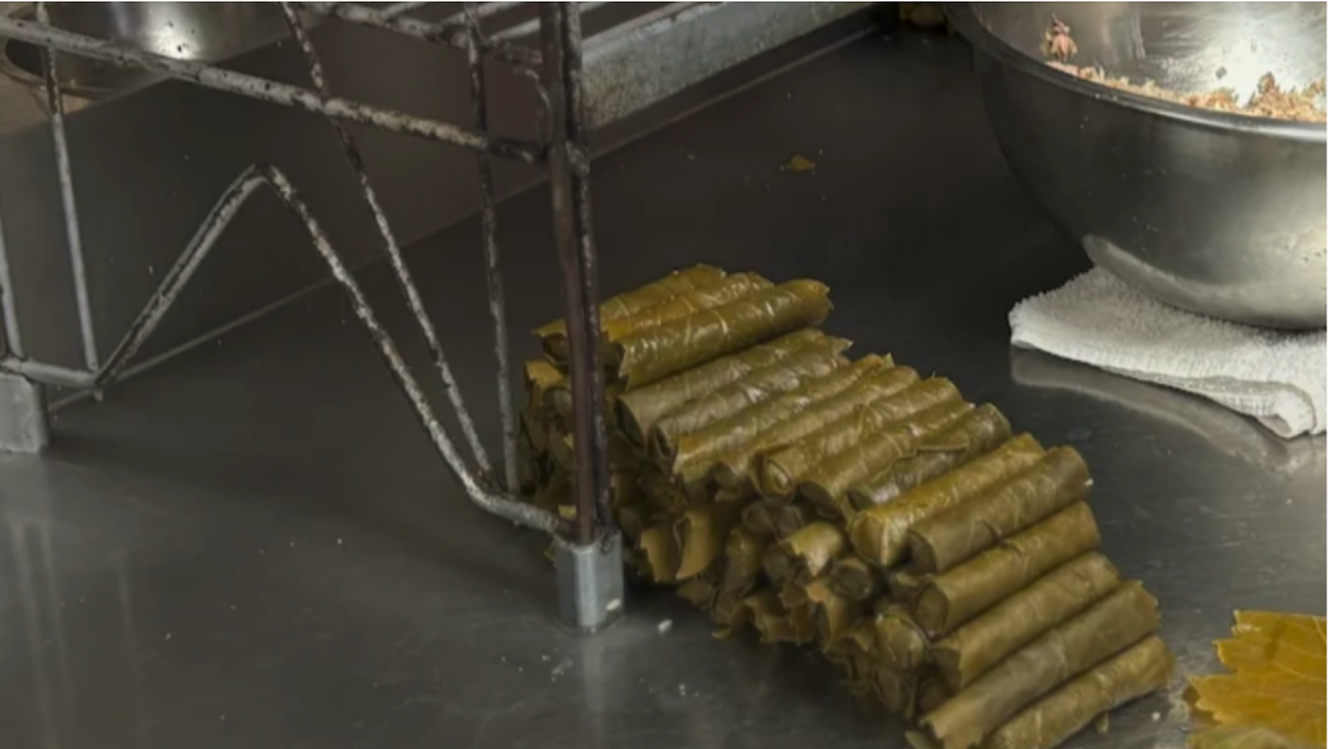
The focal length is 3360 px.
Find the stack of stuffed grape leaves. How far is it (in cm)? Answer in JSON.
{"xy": [852, 513], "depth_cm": 139.0}
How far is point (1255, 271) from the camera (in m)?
1.59
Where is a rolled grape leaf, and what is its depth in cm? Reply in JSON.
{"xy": [1041, 671], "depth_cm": 136.5}
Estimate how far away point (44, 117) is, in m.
1.62
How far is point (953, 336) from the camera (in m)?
1.73
